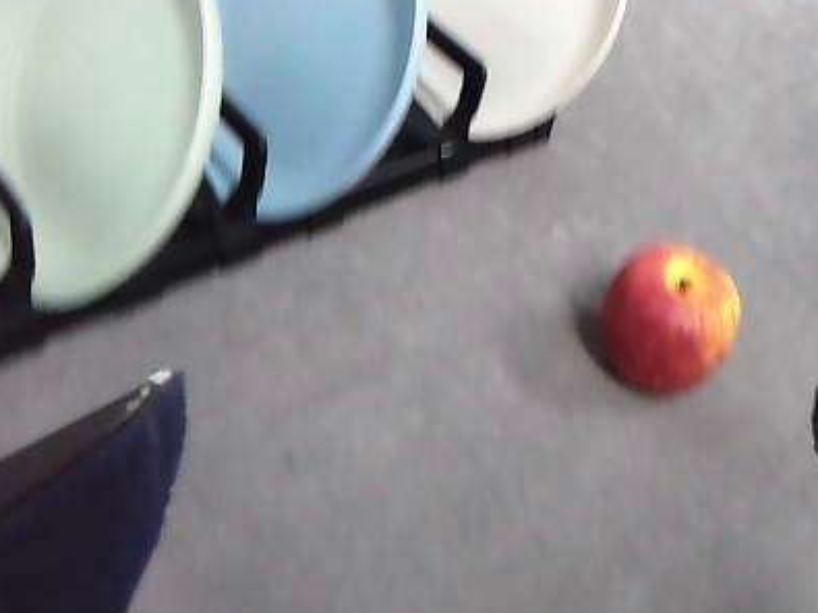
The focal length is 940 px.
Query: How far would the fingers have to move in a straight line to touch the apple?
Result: 35.9 cm
